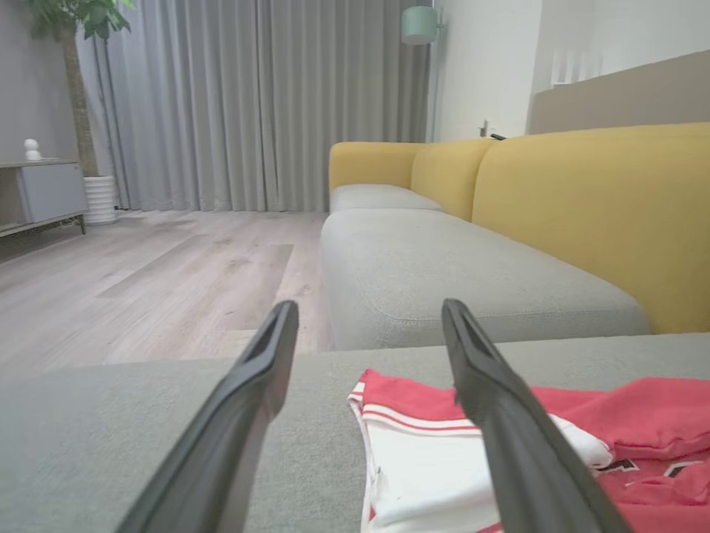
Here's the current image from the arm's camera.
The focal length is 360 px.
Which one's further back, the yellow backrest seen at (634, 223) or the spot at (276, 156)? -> the spot at (276, 156)
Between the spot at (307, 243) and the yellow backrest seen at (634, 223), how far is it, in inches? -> 72.5 in
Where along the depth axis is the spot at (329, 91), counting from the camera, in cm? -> 334.8 cm
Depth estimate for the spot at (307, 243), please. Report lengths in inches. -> 92.3 in
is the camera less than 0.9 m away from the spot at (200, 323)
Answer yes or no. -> no
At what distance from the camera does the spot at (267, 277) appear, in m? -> 1.732 m
